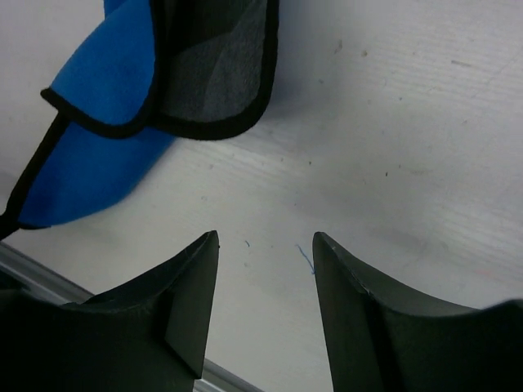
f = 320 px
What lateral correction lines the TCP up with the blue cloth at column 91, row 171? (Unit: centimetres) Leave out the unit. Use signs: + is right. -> -13.2
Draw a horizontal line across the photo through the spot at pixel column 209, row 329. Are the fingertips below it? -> no
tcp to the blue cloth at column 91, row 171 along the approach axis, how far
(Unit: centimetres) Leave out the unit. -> 8.9
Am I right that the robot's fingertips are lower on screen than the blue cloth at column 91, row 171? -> yes
